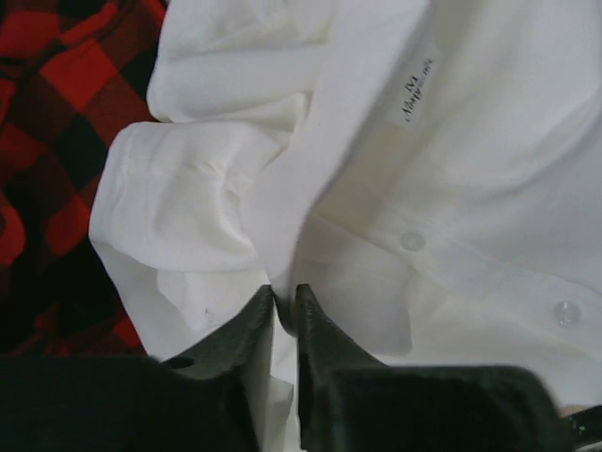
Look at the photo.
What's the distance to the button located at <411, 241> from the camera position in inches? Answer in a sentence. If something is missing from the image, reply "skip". The camera sees the button located at <411, 241> at a depth of 6.9 in.
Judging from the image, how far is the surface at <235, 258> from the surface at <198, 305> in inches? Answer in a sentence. From the surface at <235, 258> to the surface at <198, 305> it is 2.8 in.
